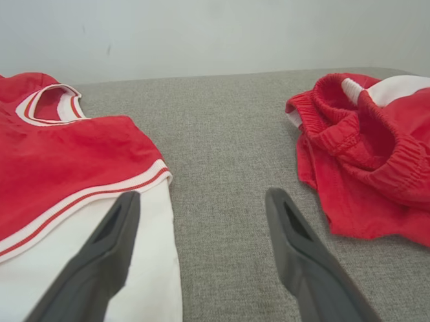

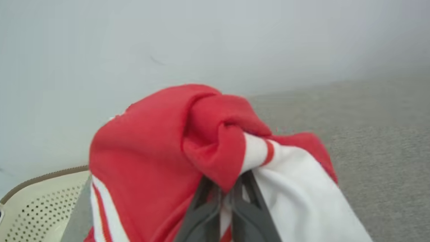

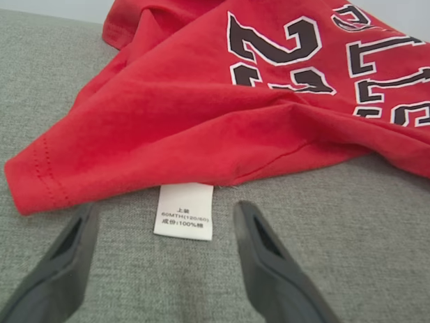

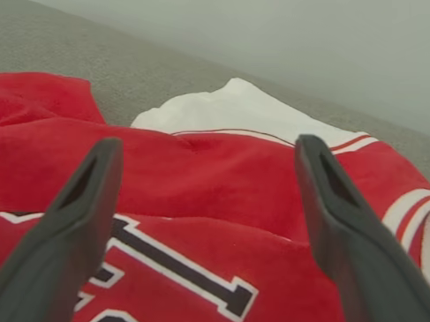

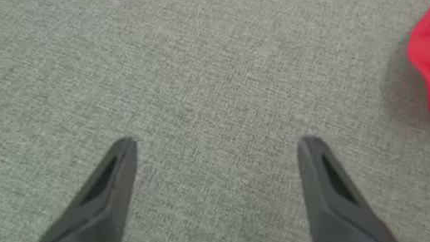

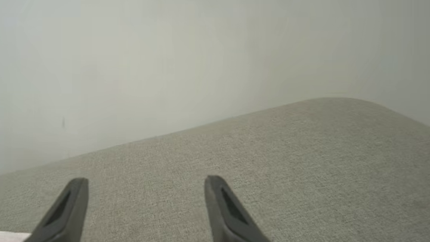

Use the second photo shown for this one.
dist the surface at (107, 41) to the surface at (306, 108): 0.298 m
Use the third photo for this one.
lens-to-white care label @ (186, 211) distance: 0.150 m
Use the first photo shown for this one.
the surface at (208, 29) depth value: 0.524 m
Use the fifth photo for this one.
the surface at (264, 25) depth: 0.198 m
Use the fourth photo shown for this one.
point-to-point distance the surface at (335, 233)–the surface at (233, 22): 0.483 m
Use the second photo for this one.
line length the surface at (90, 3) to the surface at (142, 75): 0.114 m
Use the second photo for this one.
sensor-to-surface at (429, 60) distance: 0.458 m
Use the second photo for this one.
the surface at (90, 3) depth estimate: 0.389 m
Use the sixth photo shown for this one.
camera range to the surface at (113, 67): 0.480 m
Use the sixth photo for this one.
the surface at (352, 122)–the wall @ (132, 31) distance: 0.333 m
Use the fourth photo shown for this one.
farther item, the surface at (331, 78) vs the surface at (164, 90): the surface at (331, 78)
